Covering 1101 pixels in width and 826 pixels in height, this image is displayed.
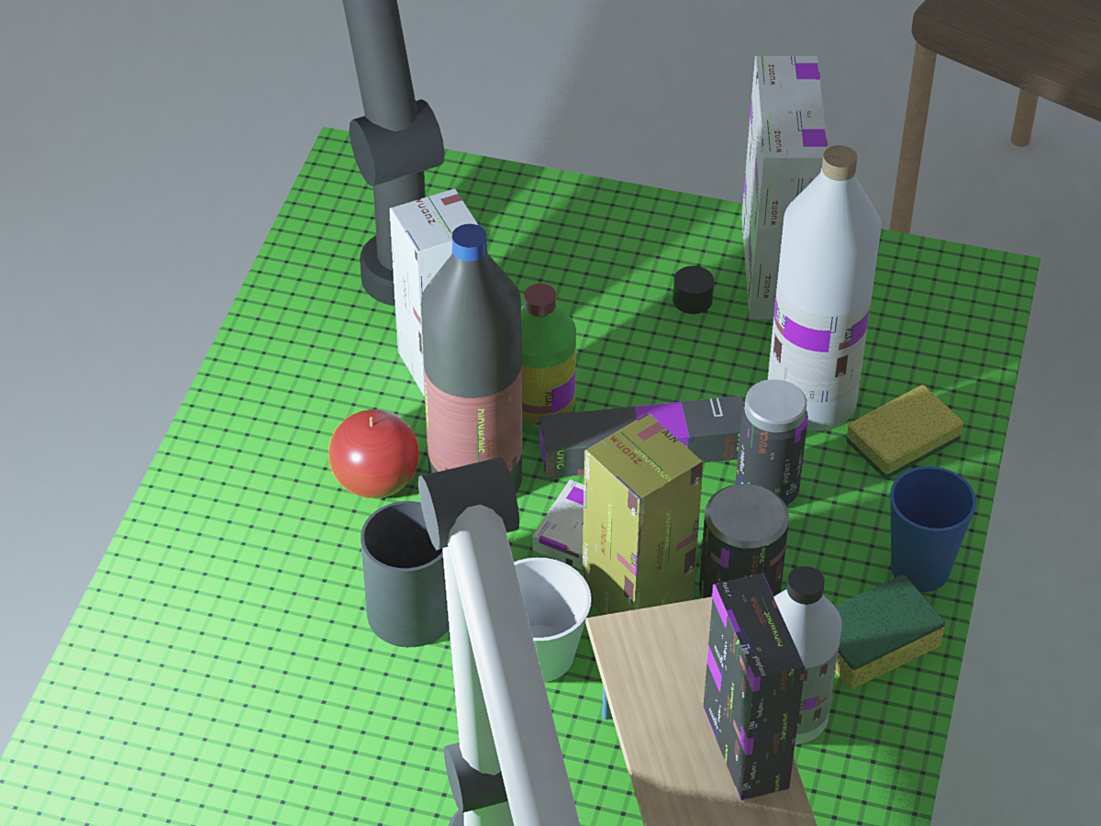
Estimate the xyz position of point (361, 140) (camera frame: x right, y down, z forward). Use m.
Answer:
(-0.181, -0.260, 2.354)

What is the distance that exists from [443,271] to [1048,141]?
169.6 centimetres

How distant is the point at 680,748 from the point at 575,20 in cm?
198.7

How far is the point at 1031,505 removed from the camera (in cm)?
311.3

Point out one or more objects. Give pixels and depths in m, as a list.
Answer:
- bottle (472, 359): 2.148 m
- cup (928, 524): 2.247 m

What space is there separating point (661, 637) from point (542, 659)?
0.120 m

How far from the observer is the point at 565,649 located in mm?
2127

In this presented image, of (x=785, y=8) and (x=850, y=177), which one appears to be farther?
(x=785, y=8)

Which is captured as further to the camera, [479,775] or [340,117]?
[340,117]

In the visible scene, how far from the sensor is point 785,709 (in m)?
1.879

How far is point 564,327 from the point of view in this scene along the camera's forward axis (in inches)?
90.20

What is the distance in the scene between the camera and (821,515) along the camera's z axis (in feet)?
7.536

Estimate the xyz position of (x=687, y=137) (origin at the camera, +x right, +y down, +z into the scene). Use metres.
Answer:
(0.200, -0.402, 3.591)

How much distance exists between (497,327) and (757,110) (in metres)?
0.417

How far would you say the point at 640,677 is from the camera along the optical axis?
2.038m

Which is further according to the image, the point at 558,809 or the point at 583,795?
the point at 583,795

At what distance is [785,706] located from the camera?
1.876 metres

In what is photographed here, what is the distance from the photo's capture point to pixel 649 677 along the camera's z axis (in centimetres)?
203.8
